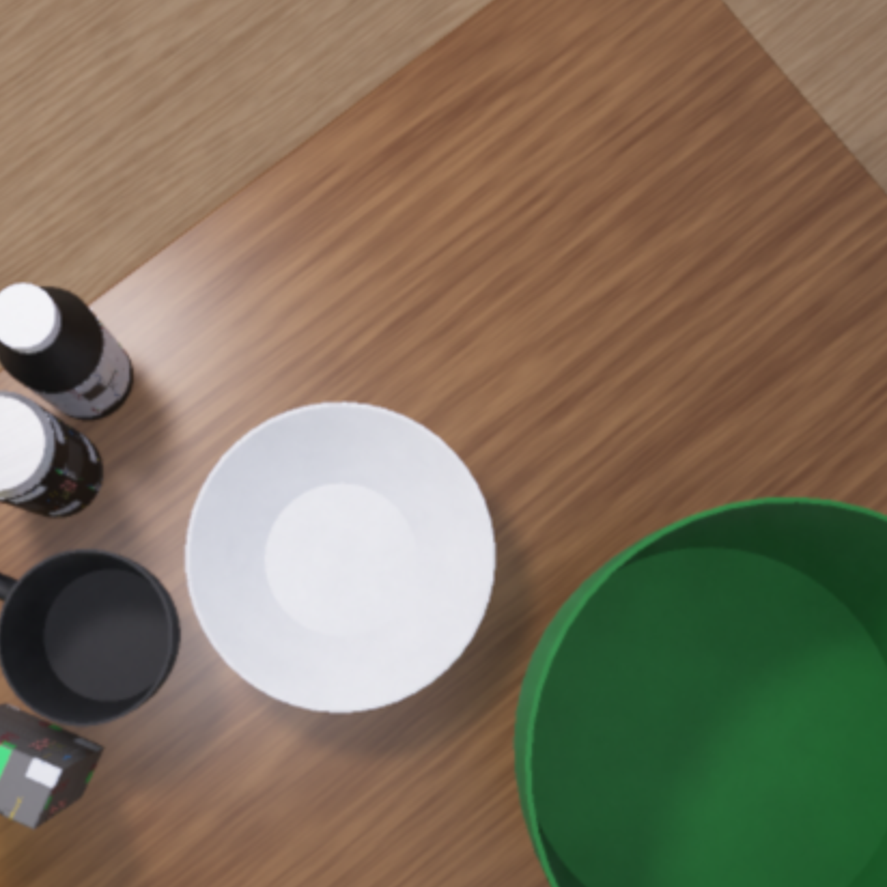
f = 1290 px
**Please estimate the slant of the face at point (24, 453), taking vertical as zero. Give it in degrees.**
90°.

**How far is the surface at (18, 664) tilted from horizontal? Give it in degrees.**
87°.

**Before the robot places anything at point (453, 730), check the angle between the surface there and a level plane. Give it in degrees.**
0°.

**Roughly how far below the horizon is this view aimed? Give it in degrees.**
81°.

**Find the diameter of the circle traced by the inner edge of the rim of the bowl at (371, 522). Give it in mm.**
163 mm.

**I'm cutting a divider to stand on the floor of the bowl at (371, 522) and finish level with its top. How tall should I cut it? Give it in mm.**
50 mm.

